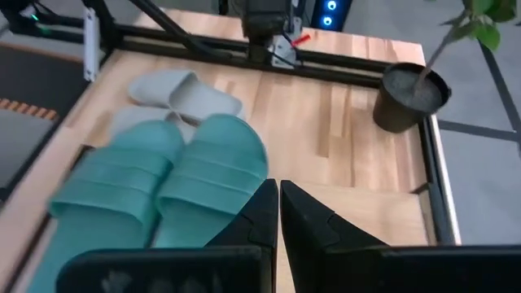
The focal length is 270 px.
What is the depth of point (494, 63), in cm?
197.2
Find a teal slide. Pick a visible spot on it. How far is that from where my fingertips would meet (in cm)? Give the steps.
Where the fingertips would meet: pixel (284, 190), depth ≈ 10.9 cm
Teal slide: pixel (102, 208), depth ≈ 24.6 cm
Forward = object depth - fingertip depth = 24.6 - 10.9 = 13.7 cm
Right of the fingertips ≈ -15.7 cm
Down from the fingertips ≈ 4.1 cm
Distance = sqrt(forward^2 + right^2 + down^2) = sqrt(13.7^2 + (-15.7)^2 + 4.1^2) = 21.2 cm
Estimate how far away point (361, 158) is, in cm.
51.4
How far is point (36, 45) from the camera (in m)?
0.656
